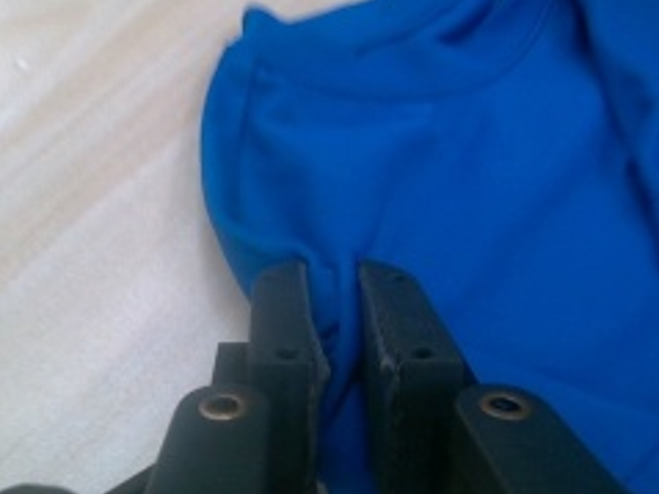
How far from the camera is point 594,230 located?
0.15 meters

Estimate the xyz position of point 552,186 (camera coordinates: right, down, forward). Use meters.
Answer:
(0.057, -0.015, 0.159)

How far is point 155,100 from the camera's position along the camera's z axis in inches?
5.85

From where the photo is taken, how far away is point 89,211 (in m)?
0.13

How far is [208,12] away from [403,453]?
0.457 ft

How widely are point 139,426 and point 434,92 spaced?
0.12 m

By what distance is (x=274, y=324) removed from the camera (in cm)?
8.7

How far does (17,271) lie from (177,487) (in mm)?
79

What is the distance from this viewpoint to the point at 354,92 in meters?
0.16

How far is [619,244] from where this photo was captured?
15.2cm

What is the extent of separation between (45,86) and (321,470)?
0.11 m

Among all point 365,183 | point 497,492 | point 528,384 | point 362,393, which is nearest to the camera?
point 497,492

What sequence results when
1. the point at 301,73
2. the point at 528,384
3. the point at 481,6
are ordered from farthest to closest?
the point at 481,6 > the point at 301,73 > the point at 528,384

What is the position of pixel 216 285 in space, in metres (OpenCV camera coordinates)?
(-0.023, 0.008, 0.121)

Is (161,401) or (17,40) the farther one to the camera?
(17,40)

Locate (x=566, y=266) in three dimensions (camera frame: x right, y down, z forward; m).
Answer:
(0.054, 0.005, 0.141)

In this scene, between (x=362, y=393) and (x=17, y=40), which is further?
(x=17, y=40)

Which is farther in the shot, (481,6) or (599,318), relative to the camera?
(481,6)

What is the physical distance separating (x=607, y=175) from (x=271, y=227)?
0.10m

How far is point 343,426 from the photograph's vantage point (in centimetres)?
9.4

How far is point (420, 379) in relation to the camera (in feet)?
0.25

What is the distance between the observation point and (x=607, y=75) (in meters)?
0.19

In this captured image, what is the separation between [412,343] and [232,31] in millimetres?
122
